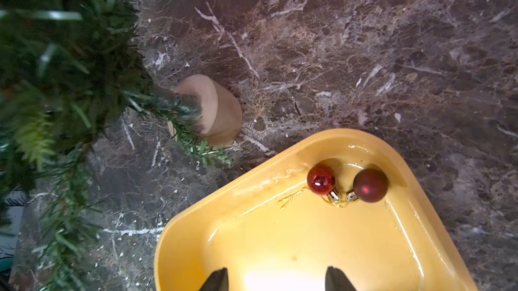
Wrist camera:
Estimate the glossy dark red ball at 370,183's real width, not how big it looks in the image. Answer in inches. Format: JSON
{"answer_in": 1.1}
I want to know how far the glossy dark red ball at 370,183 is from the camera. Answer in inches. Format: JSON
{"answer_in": 7.1}
